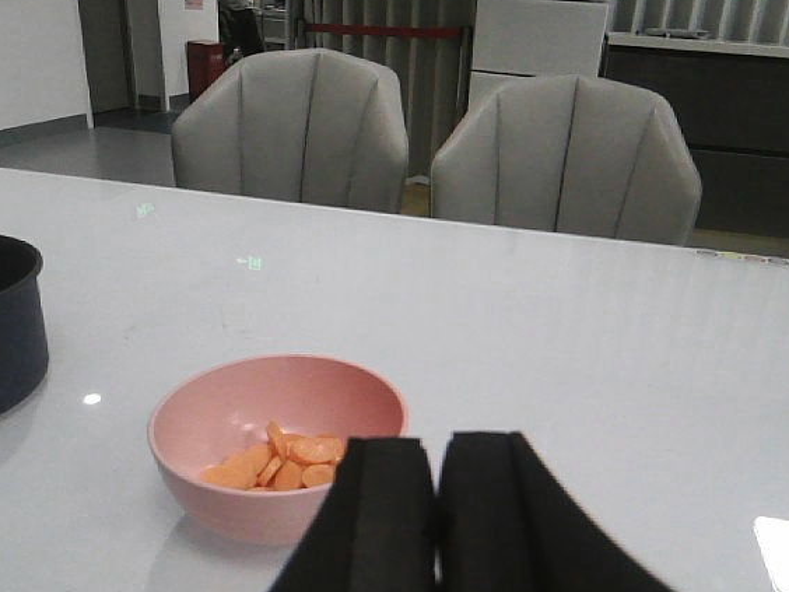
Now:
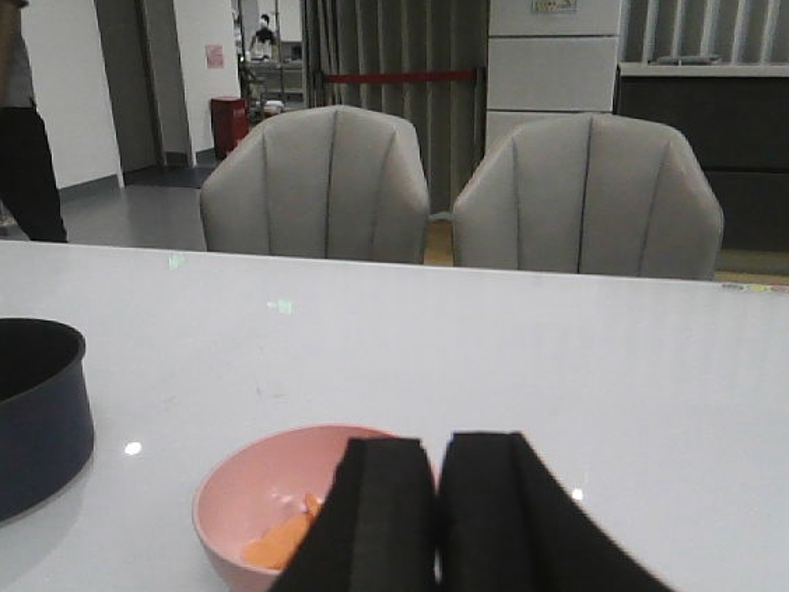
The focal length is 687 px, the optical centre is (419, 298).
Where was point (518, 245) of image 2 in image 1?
[495, 203]
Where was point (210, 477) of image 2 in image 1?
[169, 399]
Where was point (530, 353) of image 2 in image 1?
[503, 304]
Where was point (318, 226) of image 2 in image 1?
[293, 172]
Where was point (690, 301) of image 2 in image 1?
[664, 264]
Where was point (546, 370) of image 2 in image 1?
[518, 320]
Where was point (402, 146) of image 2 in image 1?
[384, 94]
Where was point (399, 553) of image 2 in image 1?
on the gripper
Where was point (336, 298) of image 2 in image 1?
[308, 241]
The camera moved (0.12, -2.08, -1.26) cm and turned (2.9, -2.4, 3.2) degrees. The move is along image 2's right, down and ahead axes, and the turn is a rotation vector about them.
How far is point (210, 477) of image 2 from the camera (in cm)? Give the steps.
Same point in image 1: (169, 399)
Lens distortion: small
With the camera's turn undone = (169, 399) rotated by (-2.9, 2.4, -3.2) degrees = (206, 446)
Shift in y = 446 - 477 = -31 px
Pixels from centre = 446 - 298 = 148 px
Depth = (focal length * move down - pixels from centre * move ahead) / shift = (687 * (-2.08) - 148 * (-1.26)) / (-31) = (-1428.96 - (-186.48)) / (-31) = -1242.48 / (-31) = 40.1 cm
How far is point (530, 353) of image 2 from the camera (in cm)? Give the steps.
Same point in image 1: (503, 304)
Lens distortion: small
With the camera's turn undone = (503, 304) rotated by (-2.9, 2.4, -3.2) degrees = (534, 333)
Shift in y = 333 - 353 = -20 px
Pixels from centre = 333 - 298 = 35 px
Depth = (focal length * move down - pixels from centre * move ahead) / shift = (687 * (-2.08) - 35 * (-1.26)) / (-20) = (-1428.96 - (-44.1)) / (-20) = -1384.86 / (-20) = 69.2 cm
